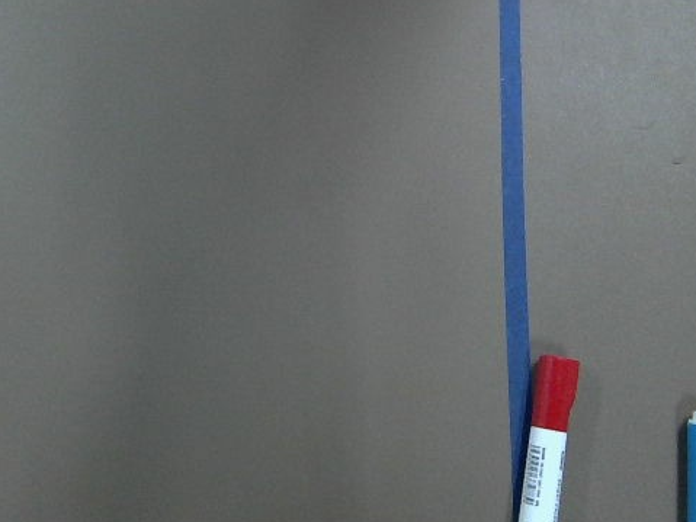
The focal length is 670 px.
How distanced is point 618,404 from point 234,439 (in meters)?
0.173

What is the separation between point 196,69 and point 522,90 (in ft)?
0.547

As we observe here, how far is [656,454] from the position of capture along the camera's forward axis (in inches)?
11.47

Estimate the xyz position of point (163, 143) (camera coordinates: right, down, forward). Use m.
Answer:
(-0.095, -0.061, 0.343)

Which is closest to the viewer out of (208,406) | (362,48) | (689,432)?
(689,432)

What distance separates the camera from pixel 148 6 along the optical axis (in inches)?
14.13

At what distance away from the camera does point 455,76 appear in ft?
1.088

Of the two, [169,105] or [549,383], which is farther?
[169,105]

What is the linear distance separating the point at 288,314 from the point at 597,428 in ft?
0.486

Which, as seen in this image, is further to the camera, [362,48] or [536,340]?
[362,48]

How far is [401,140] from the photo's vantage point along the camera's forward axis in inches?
12.95

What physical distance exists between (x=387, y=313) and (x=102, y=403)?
14.4 centimetres

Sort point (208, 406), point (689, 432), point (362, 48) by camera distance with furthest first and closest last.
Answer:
point (362, 48), point (208, 406), point (689, 432)

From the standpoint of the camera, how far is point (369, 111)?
13.13 inches

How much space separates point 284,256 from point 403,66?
4.45 inches

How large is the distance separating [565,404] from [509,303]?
5.1 cm

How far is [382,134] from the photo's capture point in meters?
0.331

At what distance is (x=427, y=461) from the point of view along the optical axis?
301mm

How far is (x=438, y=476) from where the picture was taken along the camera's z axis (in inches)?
11.81

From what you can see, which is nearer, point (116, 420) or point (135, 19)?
point (116, 420)

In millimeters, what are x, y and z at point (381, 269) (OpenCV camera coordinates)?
(16, 4, 319)

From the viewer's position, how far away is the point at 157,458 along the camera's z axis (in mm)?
316

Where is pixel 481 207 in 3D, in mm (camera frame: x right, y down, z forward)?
(64, -26, 319)
